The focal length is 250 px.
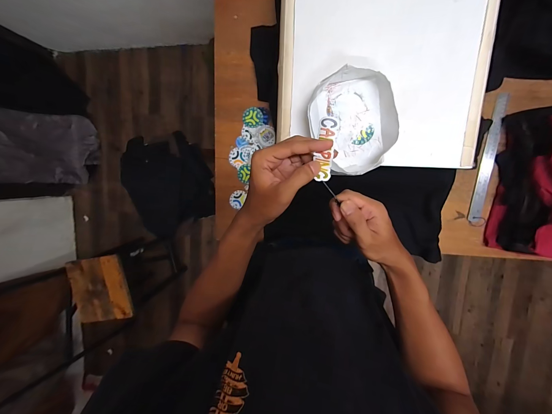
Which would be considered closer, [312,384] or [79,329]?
[312,384]

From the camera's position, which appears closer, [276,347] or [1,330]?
[276,347]

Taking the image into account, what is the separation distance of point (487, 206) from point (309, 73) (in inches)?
22.90

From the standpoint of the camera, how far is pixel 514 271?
55.50 inches

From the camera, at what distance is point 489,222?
2.147 ft

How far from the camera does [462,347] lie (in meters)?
1.514

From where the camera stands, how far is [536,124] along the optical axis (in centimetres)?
56.0

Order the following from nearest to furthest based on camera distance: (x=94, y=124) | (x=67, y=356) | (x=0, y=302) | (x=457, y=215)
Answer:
(x=457, y=215)
(x=0, y=302)
(x=67, y=356)
(x=94, y=124)

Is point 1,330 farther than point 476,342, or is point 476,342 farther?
point 476,342

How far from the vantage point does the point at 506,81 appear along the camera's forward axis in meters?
0.616

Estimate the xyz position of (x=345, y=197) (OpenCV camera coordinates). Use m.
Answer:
(0.093, -0.012, 0.327)

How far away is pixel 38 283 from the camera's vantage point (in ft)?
4.219

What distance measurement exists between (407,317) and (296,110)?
42.8 cm

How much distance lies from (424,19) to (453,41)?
6.9 cm

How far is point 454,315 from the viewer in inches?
58.52

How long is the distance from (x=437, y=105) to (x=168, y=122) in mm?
1497

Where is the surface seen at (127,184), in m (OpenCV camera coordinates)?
(-0.573, -0.088, 0.945)

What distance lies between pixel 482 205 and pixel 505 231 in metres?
0.084

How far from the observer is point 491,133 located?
625 mm

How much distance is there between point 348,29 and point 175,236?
0.836 metres

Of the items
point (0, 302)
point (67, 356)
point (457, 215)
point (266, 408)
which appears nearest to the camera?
point (266, 408)

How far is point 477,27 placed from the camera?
1.491ft

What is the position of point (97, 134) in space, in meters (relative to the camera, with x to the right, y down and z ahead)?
(-1.219, -0.494, 1.678)
